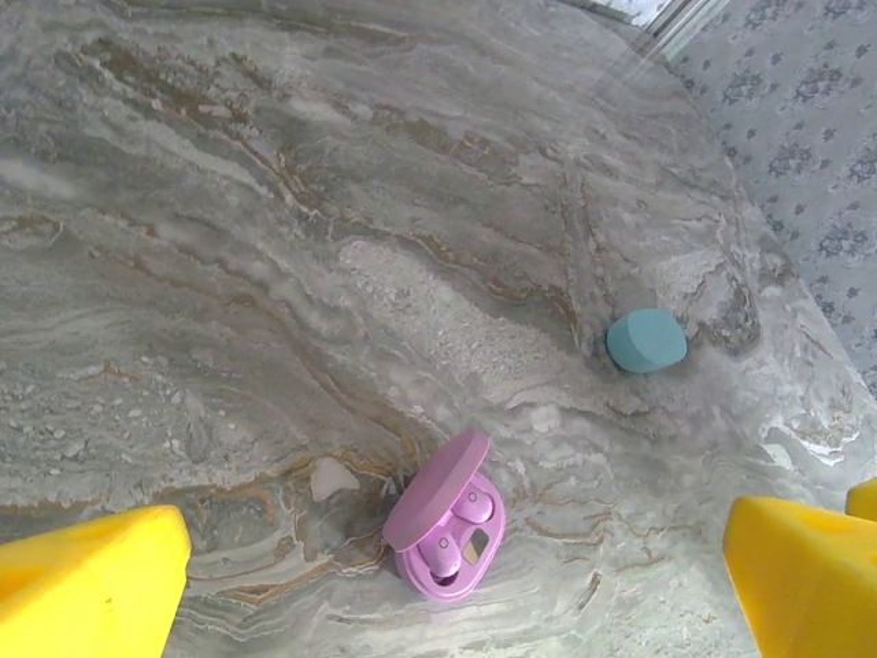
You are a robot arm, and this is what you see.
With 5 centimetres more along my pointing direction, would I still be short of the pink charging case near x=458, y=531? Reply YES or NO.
YES

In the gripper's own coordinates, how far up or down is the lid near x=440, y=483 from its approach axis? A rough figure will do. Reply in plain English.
Move the gripper 7 centimetres down.

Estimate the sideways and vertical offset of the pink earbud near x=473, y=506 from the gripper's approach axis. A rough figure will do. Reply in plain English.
Move 1 centimetre right and 10 centimetres down.

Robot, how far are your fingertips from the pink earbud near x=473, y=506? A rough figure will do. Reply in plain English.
15 centimetres.

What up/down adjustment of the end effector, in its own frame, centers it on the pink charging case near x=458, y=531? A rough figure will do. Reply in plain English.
You'd move 11 centimetres down.

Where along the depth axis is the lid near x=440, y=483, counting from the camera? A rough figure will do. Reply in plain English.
Around 20 centimetres.

